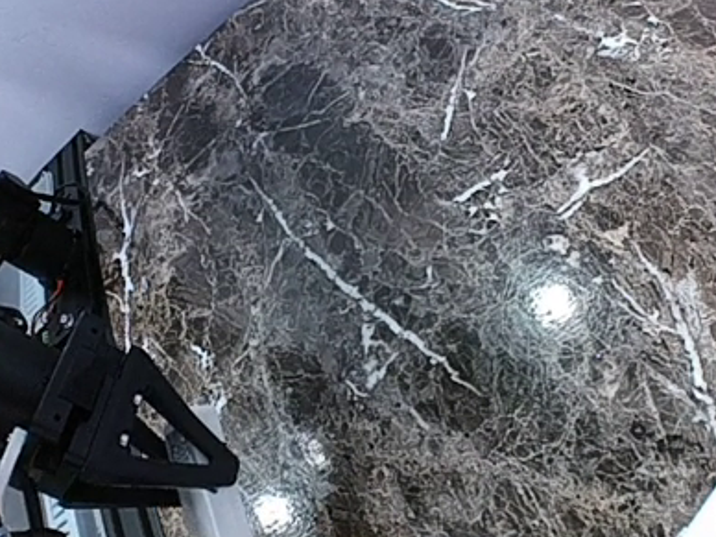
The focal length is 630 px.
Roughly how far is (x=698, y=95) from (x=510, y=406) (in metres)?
0.23

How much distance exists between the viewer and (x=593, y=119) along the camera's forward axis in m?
0.38

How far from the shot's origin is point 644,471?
0.28m

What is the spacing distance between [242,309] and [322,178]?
0.12 meters

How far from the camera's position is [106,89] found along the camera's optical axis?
71.6 cm

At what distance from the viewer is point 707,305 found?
0.30 m

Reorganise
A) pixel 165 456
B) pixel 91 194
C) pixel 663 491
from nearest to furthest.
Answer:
pixel 663 491 → pixel 165 456 → pixel 91 194

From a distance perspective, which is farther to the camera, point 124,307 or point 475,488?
point 124,307

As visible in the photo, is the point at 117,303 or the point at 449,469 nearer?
the point at 449,469

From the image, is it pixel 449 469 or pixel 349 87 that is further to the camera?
pixel 349 87

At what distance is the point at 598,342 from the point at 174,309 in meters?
0.33

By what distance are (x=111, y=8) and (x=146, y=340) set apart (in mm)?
400

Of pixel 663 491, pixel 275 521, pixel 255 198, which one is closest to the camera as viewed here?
pixel 663 491

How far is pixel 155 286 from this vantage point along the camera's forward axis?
52.6cm

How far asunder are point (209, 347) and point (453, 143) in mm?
232

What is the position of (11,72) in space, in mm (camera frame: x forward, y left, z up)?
(657, 416, 233)

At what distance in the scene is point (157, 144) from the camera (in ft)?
2.06

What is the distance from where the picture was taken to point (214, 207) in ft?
1.74

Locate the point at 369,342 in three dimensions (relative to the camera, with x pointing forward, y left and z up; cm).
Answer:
(39.4, -0.7, -4.6)

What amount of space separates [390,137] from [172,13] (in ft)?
1.24

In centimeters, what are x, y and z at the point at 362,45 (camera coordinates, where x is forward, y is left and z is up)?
(53.1, -0.4, 19.5)

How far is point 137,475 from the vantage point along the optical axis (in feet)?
0.83

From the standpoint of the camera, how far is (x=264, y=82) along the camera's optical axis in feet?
1.90
